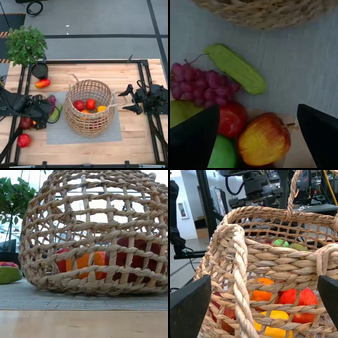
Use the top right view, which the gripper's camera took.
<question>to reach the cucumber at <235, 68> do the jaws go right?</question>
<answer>nope</answer>
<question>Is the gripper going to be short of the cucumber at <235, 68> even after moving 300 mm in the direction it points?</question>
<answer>nope</answer>
